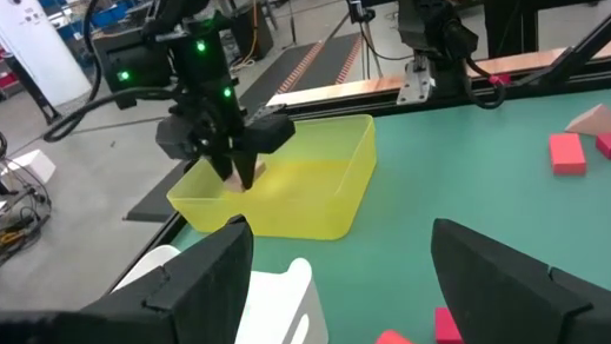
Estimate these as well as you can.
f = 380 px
Q1. Out of the spot at 65,32 and the spot at 168,282, which is closer in? Answer in JSON.
A1. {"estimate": "spot at 168,282"}

Q2. What's the distance between the spot at 325,339 and the spot at 464,219? In inches, please. Answer in JSON.
A2. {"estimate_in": 7.7}

Q3. Report the depth value at the spot at 464,219. In inches, please. Answer in JSON.
A3. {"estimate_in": 16.0}

Q4. Which of these is closer to the viewer: the spot at 224,126 or the spot at 325,339? Answer in JSON.
A4. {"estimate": "spot at 325,339"}

Q5. Not the pixel distance, the real one: how far is the spot at 347,199 from the spot at 224,126? In inches, please. Answer in JSON.
A5. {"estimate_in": 6.4}

Q6. depth from camera for the spot at 347,199
In inches, please. Answer in JSON.
A6. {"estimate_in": 17.3}

